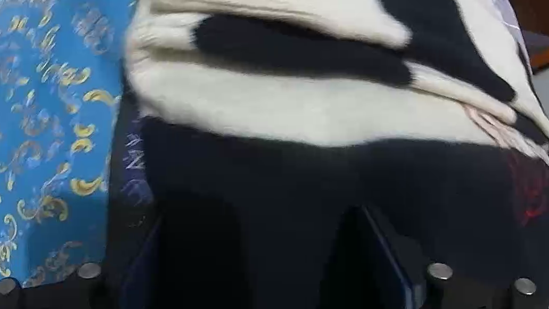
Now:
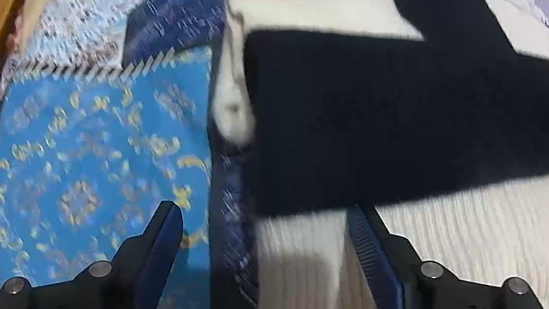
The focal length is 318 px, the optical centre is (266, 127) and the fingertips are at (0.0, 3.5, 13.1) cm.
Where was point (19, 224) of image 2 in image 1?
out of view
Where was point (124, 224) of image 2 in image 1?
[20, 162]
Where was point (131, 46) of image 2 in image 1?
out of view
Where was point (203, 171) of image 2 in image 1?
[110, 108]
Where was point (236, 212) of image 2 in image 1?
[140, 160]
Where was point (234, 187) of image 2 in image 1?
[140, 130]
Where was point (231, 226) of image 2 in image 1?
[132, 175]
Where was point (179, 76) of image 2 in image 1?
[103, 0]
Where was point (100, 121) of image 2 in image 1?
[13, 43]
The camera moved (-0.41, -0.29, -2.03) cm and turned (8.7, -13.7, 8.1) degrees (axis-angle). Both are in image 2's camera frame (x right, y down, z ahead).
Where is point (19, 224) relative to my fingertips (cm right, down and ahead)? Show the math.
Match in image 1: out of view, so can't triangulate
Estimated depth: about 16.1 cm
Right of the camera: about -16.9 cm
Down from the camera: about 6.6 cm
From the fingertips = (right, down, depth) - fingertips = (-16.9, 6.6, 16.1) - (0.0, 3.5, 13.1) = (-16.9, 3.1, 3.0) cm
Between the fingers? no
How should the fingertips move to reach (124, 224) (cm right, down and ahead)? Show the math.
Match in image 1: (20, 162)
Lens distortion: too large to triangulate
Estimated depth: about 16.4 cm
Right of the camera: about -8.2 cm
Down from the camera: about 5.6 cm
From the fingertips = (right, down, depth) - fingertips = (-8.2, 5.6, 16.4) - (0.0, 3.5, 13.1) = (-8.2, 2.1, 3.3) cm
Between the fingers? no
